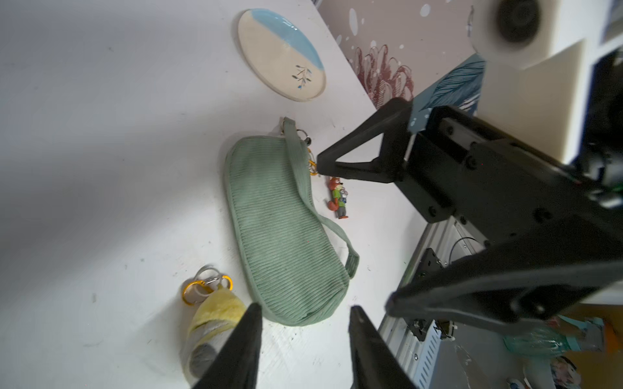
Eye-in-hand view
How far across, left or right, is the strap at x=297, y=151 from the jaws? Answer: Should be 1.6 centimeters to the left.
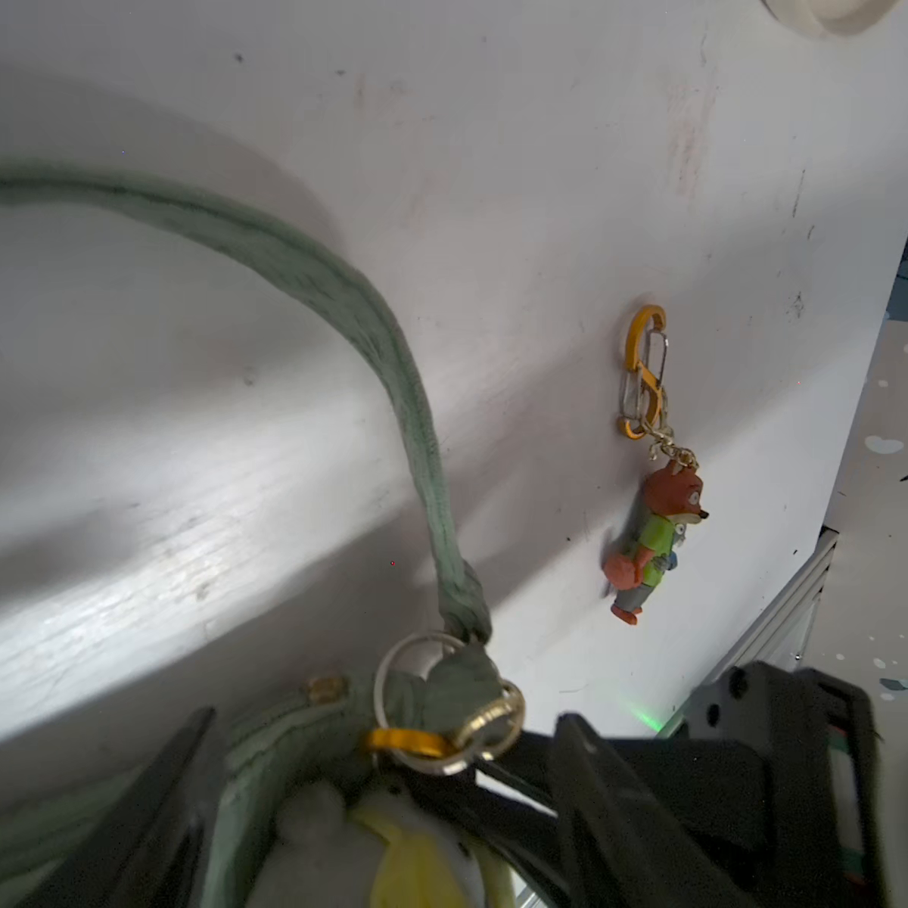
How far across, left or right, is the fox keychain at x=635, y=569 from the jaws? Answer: Should be 11.3 centimeters to the right.
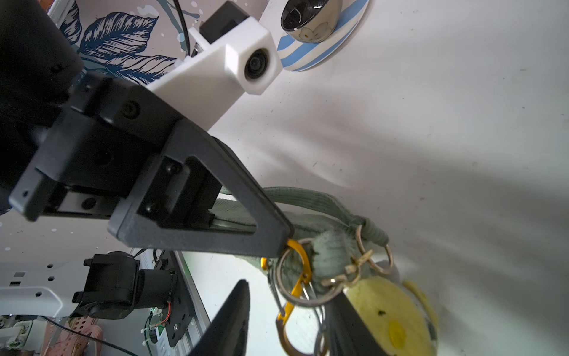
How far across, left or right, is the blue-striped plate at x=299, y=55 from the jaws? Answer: Should be 2.4 centimeters to the right.
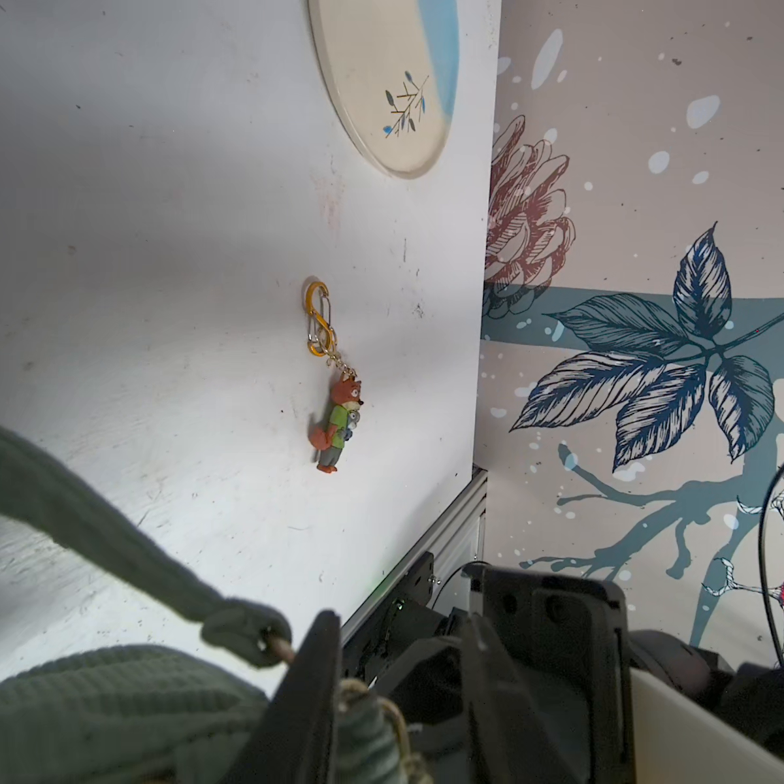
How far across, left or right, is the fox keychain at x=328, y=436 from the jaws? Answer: Should be 6.1 centimeters to the left.
